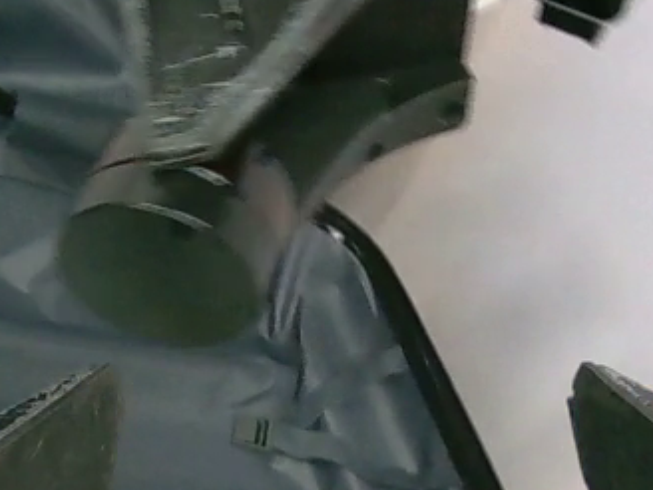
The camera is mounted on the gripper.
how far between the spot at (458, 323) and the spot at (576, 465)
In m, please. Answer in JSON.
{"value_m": 0.160}

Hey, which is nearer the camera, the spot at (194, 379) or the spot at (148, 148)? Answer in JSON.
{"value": "spot at (148, 148)"}

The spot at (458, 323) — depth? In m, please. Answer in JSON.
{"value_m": 0.651}

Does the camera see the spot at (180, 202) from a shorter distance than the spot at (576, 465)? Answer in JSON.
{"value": true}

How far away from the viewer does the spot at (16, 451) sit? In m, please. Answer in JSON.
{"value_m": 0.104}

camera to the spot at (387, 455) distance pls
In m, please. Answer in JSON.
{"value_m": 0.570}

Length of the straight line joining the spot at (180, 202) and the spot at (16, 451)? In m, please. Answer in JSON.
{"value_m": 0.063}

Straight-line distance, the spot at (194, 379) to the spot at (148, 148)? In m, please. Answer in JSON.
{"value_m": 0.443}

